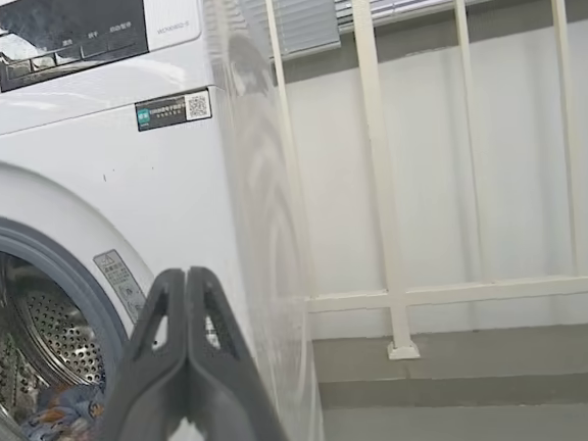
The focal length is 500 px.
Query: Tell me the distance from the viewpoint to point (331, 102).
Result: Approximately 4.0 ft.
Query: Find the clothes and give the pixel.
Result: (62, 428)
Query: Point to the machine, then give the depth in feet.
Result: (88, 140), 1.3 ft
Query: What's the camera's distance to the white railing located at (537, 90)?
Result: Its depth is about 4.0 ft.
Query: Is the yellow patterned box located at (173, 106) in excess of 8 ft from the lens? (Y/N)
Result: This photo doesn't show any yellow patterned box.
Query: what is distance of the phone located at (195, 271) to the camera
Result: This photo doesn't show any phone.
